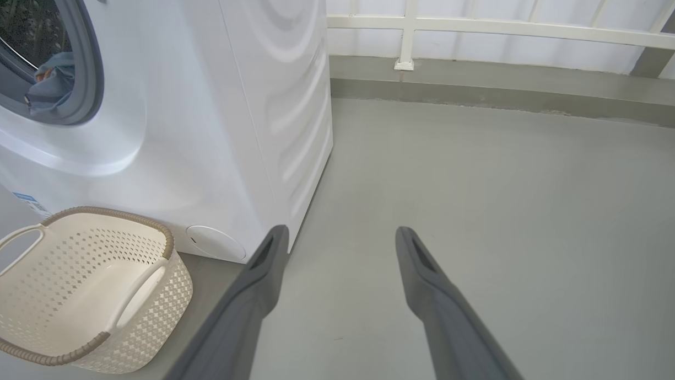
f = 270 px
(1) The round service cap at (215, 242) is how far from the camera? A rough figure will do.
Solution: Roughly 45 centimetres.
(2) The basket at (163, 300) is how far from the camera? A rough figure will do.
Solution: Roughly 38 centimetres.
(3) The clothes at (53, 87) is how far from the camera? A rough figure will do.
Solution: Roughly 32 centimetres.
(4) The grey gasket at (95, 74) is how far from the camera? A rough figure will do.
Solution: Roughly 28 centimetres.
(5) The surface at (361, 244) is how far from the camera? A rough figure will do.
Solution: Roughly 51 centimetres.
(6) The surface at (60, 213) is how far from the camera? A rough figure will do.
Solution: Roughly 45 centimetres.
